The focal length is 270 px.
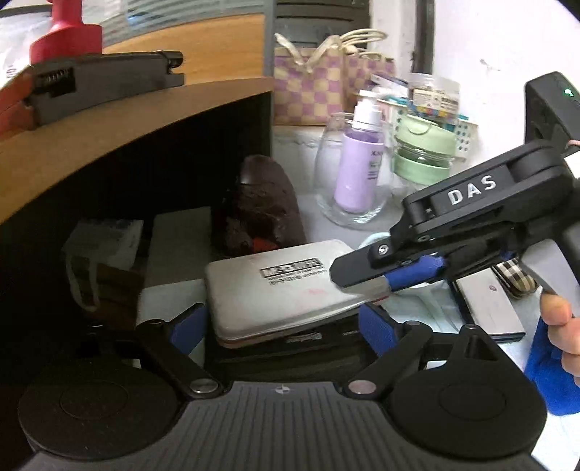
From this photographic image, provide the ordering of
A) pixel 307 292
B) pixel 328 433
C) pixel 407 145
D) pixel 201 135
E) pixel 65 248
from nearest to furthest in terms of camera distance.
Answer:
pixel 328 433, pixel 307 292, pixel 407 145, pixel 201 135, pixel 65 248

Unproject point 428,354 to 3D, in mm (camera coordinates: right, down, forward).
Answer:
(50, 39, 79)

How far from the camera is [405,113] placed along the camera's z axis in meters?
0.284

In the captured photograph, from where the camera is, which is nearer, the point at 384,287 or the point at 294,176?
the point at 384,287

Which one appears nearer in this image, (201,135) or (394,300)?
(394,300)

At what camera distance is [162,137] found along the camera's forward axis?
485 millimetres

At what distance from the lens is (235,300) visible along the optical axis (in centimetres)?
15.7

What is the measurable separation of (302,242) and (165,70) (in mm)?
193

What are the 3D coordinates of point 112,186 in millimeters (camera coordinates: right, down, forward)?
(-436, -143, 572)

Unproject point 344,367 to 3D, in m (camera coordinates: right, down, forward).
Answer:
(0.032, 0.068, 0.134)

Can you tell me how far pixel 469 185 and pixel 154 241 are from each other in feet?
0.934

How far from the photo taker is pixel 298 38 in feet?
3.552

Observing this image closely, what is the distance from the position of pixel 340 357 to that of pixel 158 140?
53.6cm

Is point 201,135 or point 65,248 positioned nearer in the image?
point 201,135

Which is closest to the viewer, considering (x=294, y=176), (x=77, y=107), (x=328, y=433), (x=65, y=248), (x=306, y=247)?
(x=328, y=433)

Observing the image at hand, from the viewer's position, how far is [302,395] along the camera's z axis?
2.19 inches

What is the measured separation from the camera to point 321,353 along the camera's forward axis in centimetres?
14.1

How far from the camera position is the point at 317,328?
0.502 feet

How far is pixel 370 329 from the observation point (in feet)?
0.399

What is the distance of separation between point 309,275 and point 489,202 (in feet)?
0.395

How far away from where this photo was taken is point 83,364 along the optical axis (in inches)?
2.18

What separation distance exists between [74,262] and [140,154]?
32.6cm

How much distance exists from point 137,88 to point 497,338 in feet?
0.953
